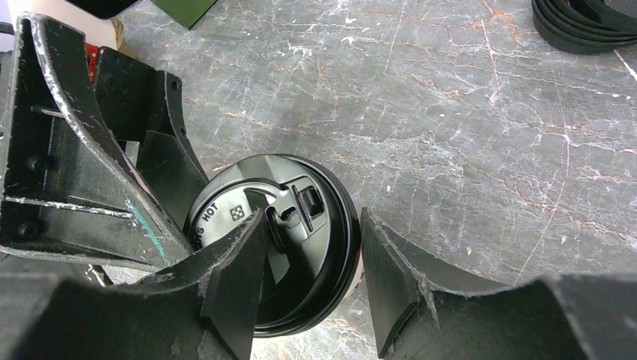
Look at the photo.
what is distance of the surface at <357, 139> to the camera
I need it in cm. 28.2 cm, roughly.
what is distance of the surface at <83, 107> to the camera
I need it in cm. 13.8 cm, roughly.
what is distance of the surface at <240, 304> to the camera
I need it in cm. 9.6 cm, roughly.
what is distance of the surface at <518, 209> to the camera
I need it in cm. 22.4 cm, roughly.
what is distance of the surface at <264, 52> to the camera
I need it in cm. 35.2 cm, roughly.
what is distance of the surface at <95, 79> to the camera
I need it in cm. 17.1 cm, roughly.
